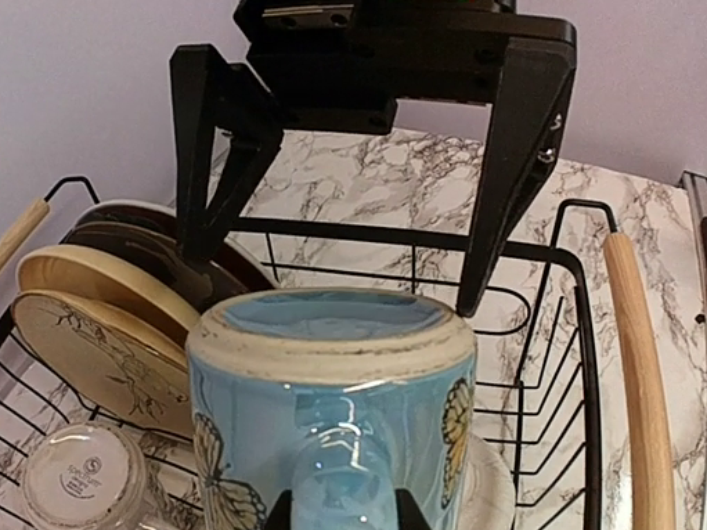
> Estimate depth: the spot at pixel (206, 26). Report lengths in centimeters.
64.4 cm
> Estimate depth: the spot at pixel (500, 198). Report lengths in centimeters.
12.1 cm
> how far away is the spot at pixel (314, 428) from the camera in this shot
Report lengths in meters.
0.093 m
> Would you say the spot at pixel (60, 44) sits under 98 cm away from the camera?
yes
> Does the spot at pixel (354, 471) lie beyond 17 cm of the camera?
no
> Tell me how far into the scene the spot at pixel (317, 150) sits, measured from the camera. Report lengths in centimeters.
71.2 cm
